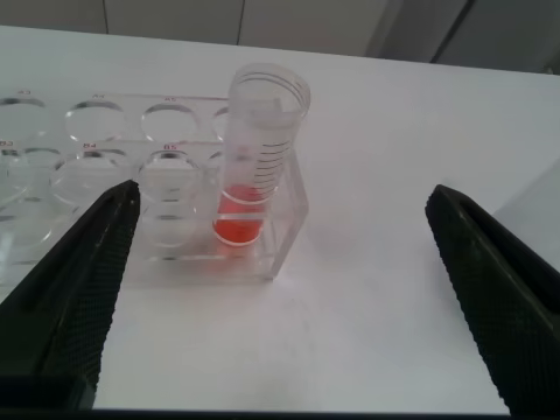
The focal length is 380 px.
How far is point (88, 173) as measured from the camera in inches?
6.59

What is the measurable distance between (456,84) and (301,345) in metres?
0.334

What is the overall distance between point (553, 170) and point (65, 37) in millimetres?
370

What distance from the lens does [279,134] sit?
144 mm

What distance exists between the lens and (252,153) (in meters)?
0.152

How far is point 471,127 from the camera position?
0.371 metres

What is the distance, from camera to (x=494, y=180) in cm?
33.4

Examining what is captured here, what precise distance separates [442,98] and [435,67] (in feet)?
0.175

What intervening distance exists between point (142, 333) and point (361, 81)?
302 mm

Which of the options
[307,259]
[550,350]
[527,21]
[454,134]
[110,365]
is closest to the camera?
[550,350]

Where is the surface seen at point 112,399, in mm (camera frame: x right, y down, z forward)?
(-80, 90, 172)

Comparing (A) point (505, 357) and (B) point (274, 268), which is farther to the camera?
(B) point (274, 268)

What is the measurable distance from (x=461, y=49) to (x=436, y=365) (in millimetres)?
1658

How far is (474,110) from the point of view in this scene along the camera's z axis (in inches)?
15.31

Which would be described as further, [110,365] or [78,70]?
[78,70]

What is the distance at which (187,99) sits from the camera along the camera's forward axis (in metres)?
0.204

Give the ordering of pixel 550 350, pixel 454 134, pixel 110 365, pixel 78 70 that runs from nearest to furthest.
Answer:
pixel 550 350, pixel 110 365, pixel 78 70, pixel 454 134

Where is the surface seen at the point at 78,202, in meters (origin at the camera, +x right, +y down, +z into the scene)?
(-0.090, -0.003, 0.160)

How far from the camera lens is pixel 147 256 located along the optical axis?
0.212 metres

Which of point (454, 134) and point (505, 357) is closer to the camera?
point (505, 357)

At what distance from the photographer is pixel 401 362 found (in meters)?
0.220

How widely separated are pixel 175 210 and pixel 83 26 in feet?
3.627

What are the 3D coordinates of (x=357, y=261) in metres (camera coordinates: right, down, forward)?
(0.050, 0.034, 0.253)
